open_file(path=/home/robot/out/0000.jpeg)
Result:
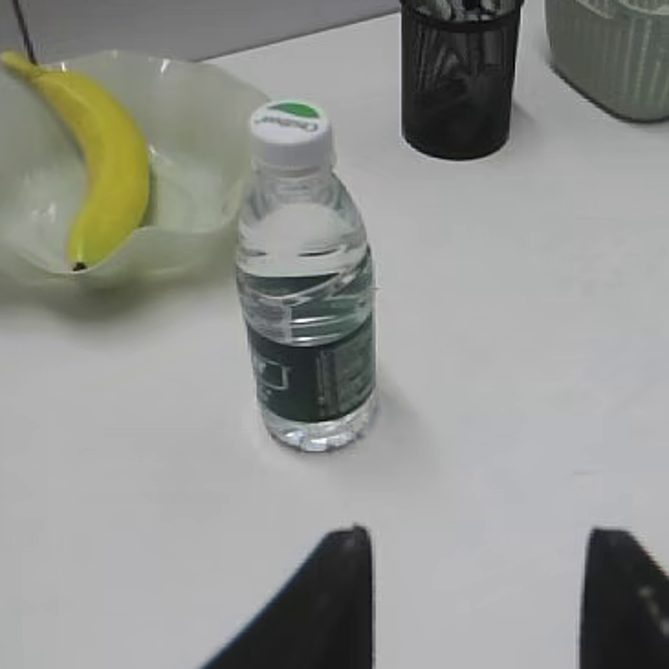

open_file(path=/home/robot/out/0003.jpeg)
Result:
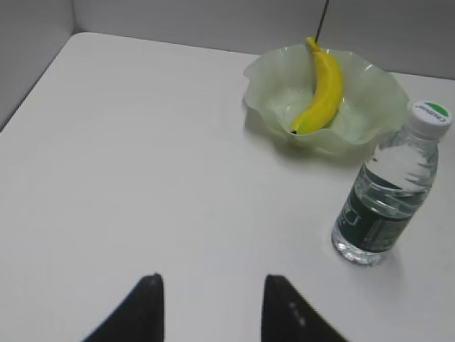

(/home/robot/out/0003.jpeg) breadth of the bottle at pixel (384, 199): 5.8 cm
